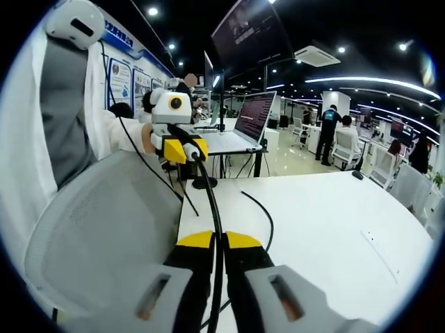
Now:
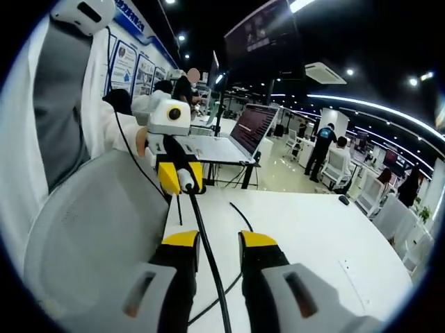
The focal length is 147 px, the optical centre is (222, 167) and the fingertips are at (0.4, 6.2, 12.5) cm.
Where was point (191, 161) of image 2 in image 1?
[195, 138]
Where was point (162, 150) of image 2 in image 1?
[167, 133]
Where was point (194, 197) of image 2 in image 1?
[202, 166]
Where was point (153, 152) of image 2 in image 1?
[158, 135]
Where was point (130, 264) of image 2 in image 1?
[144, 265]
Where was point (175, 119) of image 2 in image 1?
[177, 108]
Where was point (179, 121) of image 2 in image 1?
[181, 110]
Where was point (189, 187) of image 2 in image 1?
[195, 156]
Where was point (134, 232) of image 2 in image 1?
[147, 231]
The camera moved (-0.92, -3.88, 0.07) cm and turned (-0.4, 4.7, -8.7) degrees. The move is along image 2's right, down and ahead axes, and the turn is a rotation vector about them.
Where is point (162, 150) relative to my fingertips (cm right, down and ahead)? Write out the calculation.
In image 1: (167, 133)
Lens distortion: small
Corrected for the turn = (167, 133) rotated by (0.4, -4.7, 8.7) degrees = (159, 122)
Disparity in y = 122 - 150 = -28 px
Pixels from centre = 122 - 167 = -45 px
Depth = (focal length * move down - pixels from centre * move ahead) / disparity = (147 * (-3.88) - (-45) * 0.07) / (-28) = (-570.36 - (-3.15)) / (-28) = -567.21 / (-28) = 20.3 cm
Right of the camera ~ -8.7 cm
Down from the camera ~ -2.5 cm
Offset = (right, down, depth) - fingertips = (-8.7, -2.5, 20.3) - (0.4, 6.2, 12.5) = (-9.1, -8.7, 7.8) cm
Between the fingers? no
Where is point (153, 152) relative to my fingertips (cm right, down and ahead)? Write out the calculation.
In image 1: (158, 135)
Lens distortion: too large to triangulate
Depth ~ 19.2 cm
Right of the camera ~ -9.8 cm
Down from the camera ~ -2.1 cm
Offset = (right, down, depth) - fingertips = (-9.8, -2.1, 19.2) - (0.4, 6.2, 12.5) = (-10.2, -8.3, 6.7) cm
Between the fingers? no
